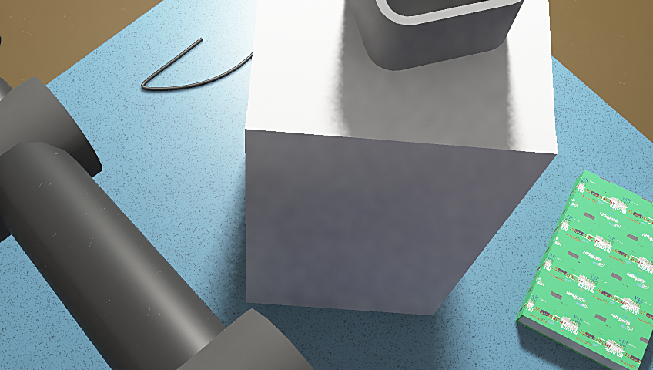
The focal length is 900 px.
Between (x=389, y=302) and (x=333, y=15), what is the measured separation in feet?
1.532

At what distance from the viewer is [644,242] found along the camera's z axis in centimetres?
114.3

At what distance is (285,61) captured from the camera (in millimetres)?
681

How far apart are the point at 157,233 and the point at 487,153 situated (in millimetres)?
571

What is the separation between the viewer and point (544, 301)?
110.3 centimetres

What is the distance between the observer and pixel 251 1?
1271mm

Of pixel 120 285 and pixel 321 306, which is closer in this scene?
pixel 120 285

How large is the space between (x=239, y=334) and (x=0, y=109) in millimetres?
352

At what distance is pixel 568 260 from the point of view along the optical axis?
3.693 ft

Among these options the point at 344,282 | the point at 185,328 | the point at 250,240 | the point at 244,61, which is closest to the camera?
the point at 185,328

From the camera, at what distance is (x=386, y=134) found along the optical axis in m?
0.664

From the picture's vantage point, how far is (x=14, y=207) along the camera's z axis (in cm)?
75.5

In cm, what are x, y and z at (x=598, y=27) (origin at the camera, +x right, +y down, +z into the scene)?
(63.8, -36.9, 210.8)

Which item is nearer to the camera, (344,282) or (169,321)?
(169,321)

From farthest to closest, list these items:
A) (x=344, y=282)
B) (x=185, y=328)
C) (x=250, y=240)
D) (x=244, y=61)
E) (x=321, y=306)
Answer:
(x=244, y=61) → (x=321, y=306) → (x=344, y=282) → (x=250, y=240) → (x=185, y=328)

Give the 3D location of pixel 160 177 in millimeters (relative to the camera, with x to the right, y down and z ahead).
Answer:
(-214, -9, 1159)

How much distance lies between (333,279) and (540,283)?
282 millimetres

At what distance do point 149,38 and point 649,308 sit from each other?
29.27 inches

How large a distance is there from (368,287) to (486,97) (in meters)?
0.388

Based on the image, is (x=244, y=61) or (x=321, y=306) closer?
(x=321, y=306)

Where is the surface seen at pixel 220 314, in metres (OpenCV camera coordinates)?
(-0.129, 0.157, 1.097)

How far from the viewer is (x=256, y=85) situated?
671mm

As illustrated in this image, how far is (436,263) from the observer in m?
0.925
